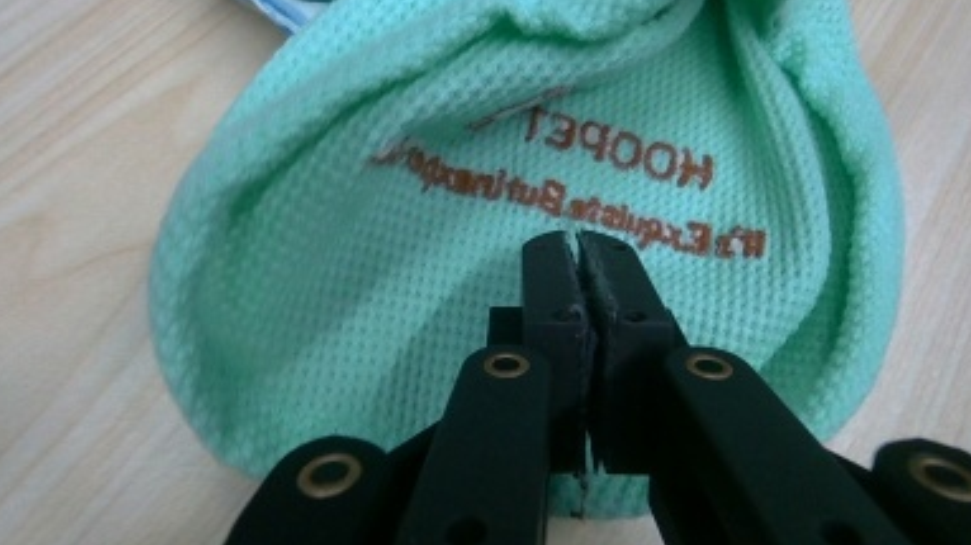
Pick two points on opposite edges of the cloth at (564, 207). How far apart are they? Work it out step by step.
Actual size ≈ 14.1 cm
Edges: (168, 207), (901, 207)
Size in the image = 901 - 168 = 733 px
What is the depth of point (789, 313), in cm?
9.8
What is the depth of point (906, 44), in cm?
14.3
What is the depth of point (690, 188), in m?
0.109
